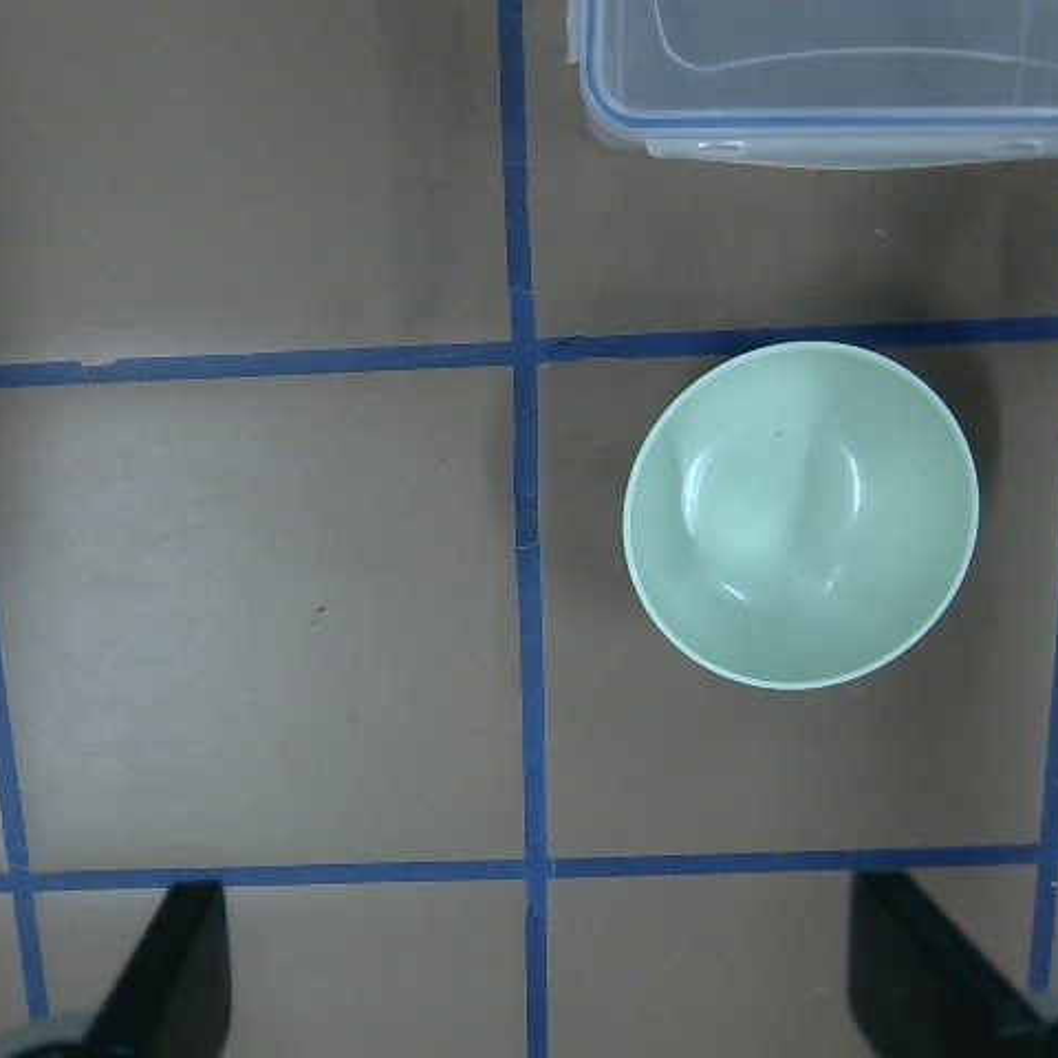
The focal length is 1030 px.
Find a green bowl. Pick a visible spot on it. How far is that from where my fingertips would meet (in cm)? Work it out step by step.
Where the fingertips would meet: pixel (531, 898), depth ≈ 16.0 cm
Green bowl: pixel (801, 505), depth ≈ 44.1 cm
Ahead = object depth - fingertip depth = 44.1 - 16.0 = 28.1 cm
Right of the fingertips ≈ 13.7 cm
Down from the fingertips ≈ -6.8 cm
Distance = √(ahead² + right² + down²) = √(28.1² + 13.7² + (-6.8)²) = 32.0 cm
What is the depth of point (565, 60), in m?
0.414
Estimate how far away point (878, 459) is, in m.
0.422
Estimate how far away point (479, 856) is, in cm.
47.9
